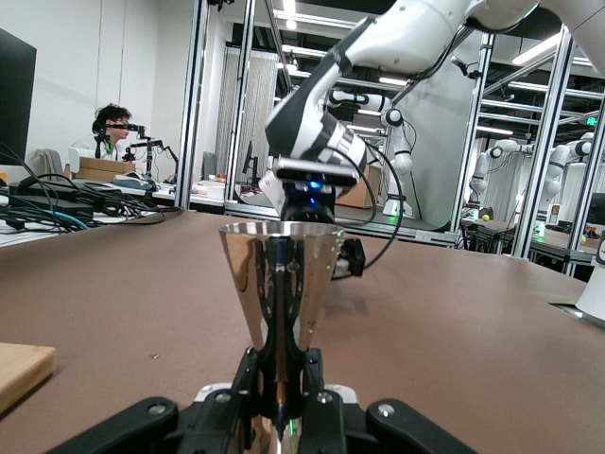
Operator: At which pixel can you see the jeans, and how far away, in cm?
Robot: I don't see the jeans anywhere in the frame.
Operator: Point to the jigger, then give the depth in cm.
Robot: [282, 274], 11.5cm
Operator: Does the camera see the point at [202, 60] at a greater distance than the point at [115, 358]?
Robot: yes
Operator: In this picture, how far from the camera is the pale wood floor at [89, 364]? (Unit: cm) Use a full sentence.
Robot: I'd need a view that shows the pale wood floor, and this one doesn't.
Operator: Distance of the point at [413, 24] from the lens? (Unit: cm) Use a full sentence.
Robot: The camera's distance to the point at [413, 24] comes out to 51.2cm.
